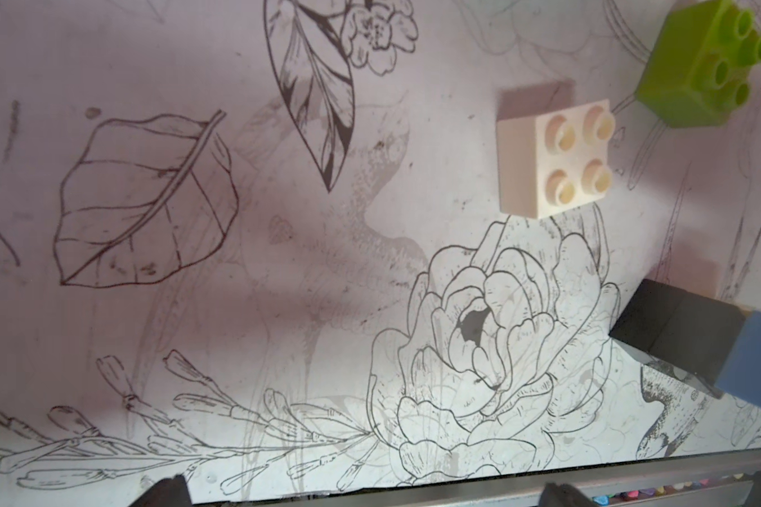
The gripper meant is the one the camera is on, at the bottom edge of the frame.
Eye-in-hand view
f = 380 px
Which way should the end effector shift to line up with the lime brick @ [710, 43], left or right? Looks like right.
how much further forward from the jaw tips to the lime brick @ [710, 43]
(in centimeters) Roughly 9.8 centimeters ahead of the tips.
